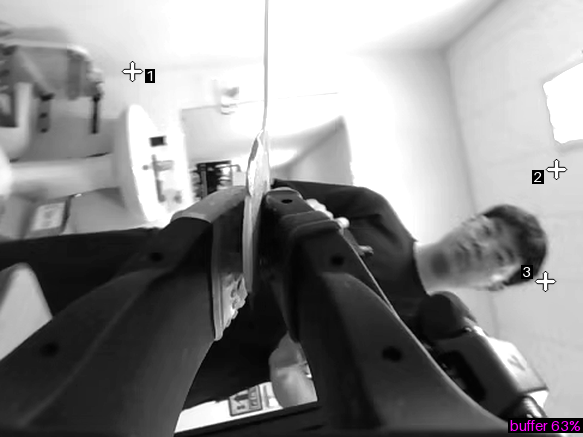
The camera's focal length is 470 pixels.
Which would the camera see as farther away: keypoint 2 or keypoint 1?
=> keypoint 1
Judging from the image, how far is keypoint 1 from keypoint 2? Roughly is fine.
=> approximately 2.1 metres
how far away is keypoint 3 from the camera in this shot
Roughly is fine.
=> approximately 2.2 metres
